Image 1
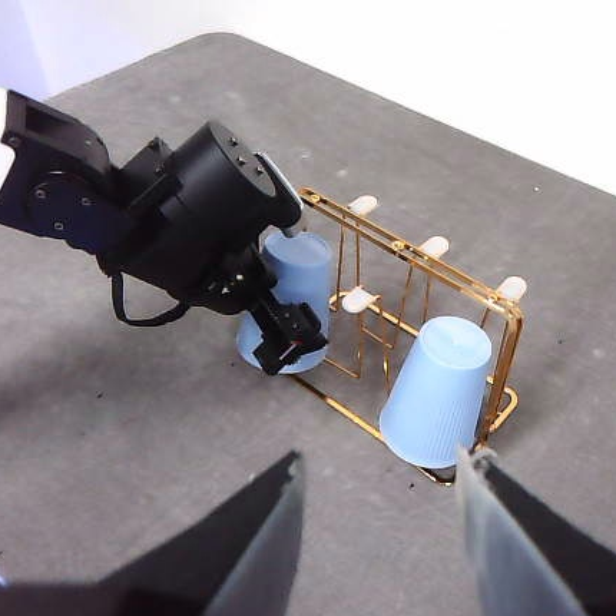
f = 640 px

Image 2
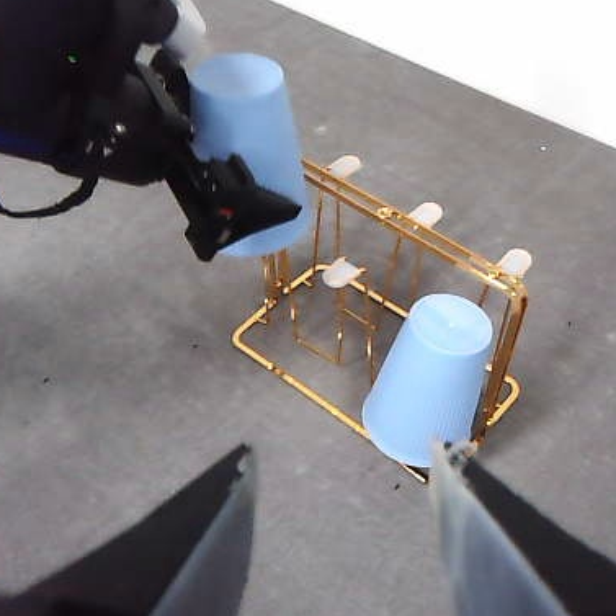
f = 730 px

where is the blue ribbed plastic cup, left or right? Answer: Right
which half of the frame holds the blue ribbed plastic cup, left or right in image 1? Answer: Right
